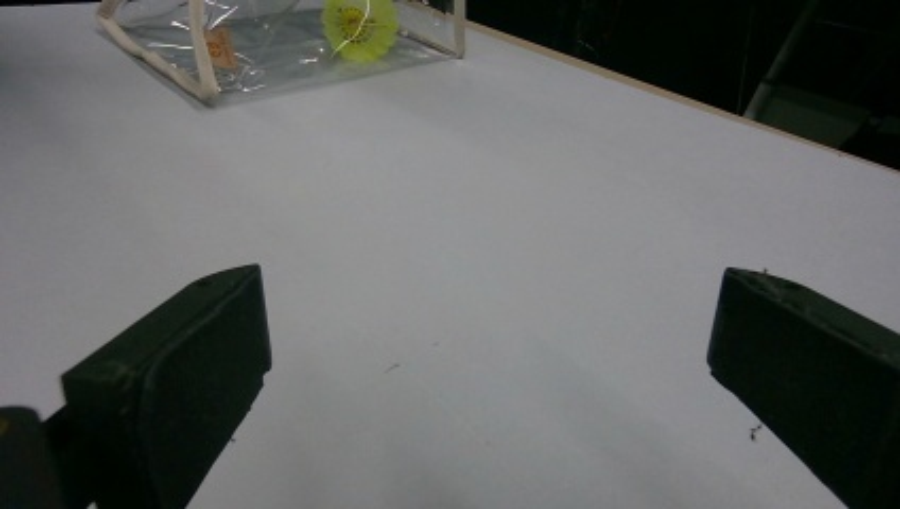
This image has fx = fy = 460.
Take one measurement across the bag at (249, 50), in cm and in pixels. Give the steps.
True span ≈ 28.3 cm
Edge pixels: (128, 50), (463, 50)
Span in the image = 463 − 128 = 335 px
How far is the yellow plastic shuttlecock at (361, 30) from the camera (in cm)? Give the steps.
True span ≈ 6.3 cm
Edge pixels: (325, 30), (395, 30)
Span in the image = 395 − 325 = 70 px
Depth = focal length × true span / span in the image = 460 × 6.3 / 70 = 41.4 cm
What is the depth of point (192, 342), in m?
0.064
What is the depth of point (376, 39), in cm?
42.4
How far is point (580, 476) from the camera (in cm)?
14.0
